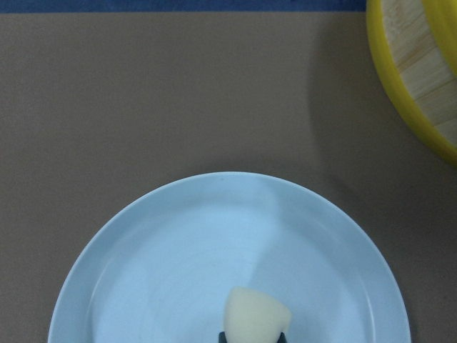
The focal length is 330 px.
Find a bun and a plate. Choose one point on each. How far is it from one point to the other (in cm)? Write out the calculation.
Bun: at (256, 318), depth ≈ 15.9 cm
Plate: at (178, 250), depth ≈ 18.8 cm
Difference across the image ≈ 4.9 cm
Depth difference = 18.8 − 15.9 = 2.9 cm
Total distance = √(difference across the image² + depth difference²) = √(4.9² + 2.9²) = 5.7 cm
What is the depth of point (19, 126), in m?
0.198
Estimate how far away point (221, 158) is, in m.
0.198
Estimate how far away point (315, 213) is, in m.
0.180
